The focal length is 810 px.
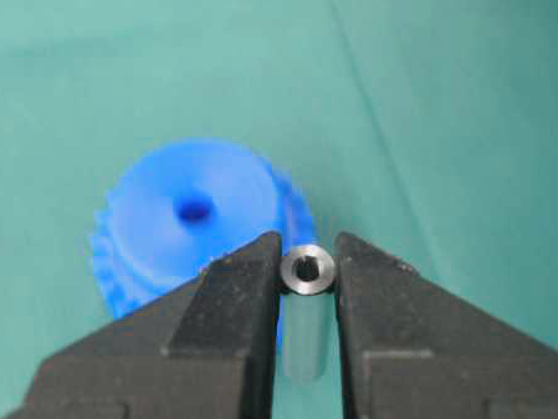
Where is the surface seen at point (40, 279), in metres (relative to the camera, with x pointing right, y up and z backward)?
(-0.093, -0.027, -0.316)

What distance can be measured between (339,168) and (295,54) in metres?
0.072

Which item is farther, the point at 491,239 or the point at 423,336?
the point at 491,239

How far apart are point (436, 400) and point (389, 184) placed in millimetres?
250

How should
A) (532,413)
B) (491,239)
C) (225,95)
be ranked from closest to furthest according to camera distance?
(532,413), (491,239), (225,95)

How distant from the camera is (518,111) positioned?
351 mm

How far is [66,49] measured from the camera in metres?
0.391

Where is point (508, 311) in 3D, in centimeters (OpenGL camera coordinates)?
(8.5, -3.8, -29.4)

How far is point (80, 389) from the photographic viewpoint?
0.087m

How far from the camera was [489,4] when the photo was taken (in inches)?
15.42

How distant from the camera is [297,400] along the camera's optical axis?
0.280 m

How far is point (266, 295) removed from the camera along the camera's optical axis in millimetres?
122

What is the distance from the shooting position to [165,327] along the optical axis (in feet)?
0.340

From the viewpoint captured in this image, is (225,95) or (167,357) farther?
(225,95)

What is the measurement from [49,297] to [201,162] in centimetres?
8.1

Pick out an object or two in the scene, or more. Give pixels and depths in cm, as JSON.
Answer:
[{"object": "shaft", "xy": [308, 270], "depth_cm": 14.4}]

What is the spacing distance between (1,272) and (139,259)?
3.25 inches

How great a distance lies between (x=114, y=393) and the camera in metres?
0.086
